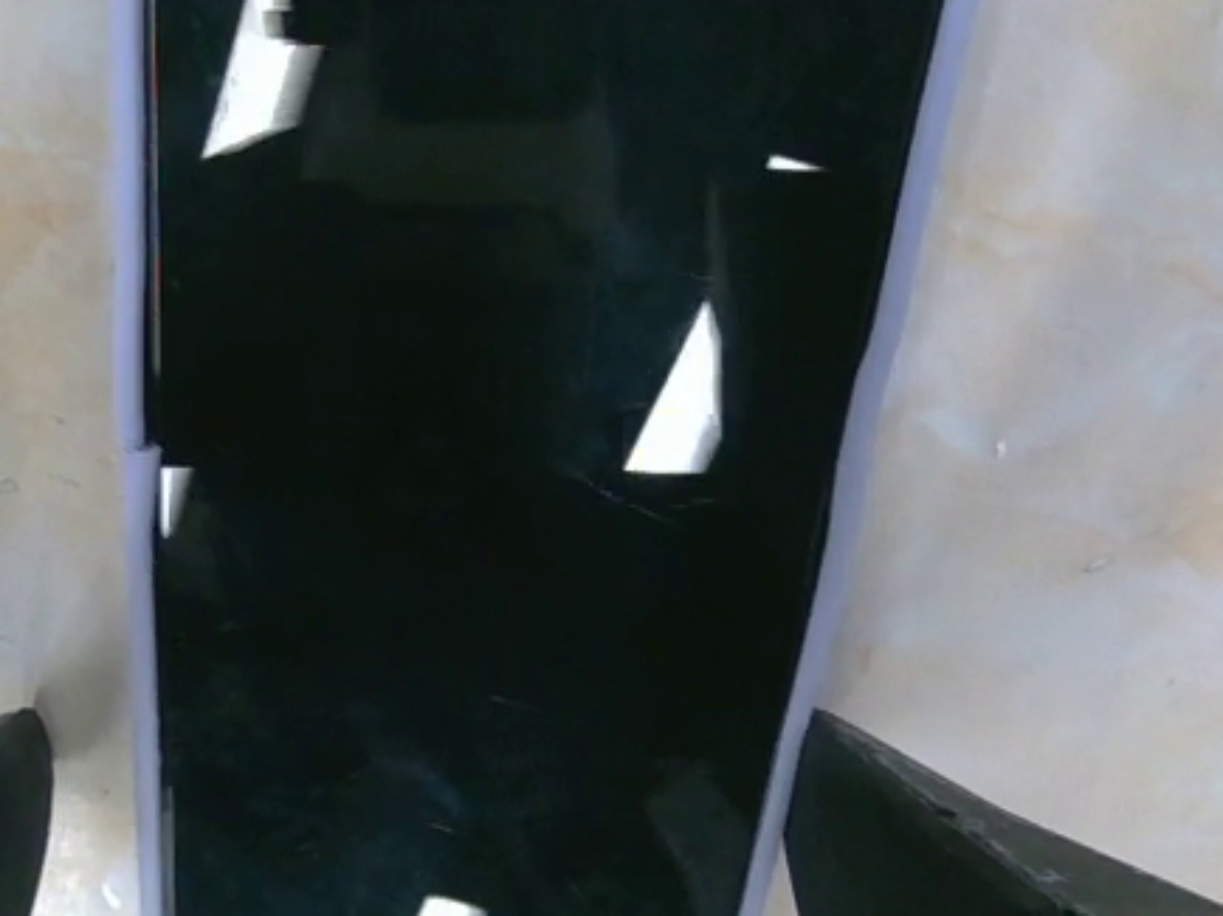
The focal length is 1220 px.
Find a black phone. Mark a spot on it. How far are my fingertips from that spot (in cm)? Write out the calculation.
Where the fingertips would meet: at (410, 726), depth ≈ 14.9 cm
Black phone: at (545, 100), depth ≈ 11.2 cm
Forward = object depth − fingertip depth = 11.2 − 14.9 = -3.7 cm
Right of the fingertips ≈ 1.3 cm
Down from the fingertips ≈ -6.2 cm
Straight-line distance = √(forward² + right² + down²) = √((-3.7)² + 1.3² + (-6.2)²) = 7.3 cm
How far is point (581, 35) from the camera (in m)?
0.109
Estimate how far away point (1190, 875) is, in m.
0.161
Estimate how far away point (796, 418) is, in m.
0.125
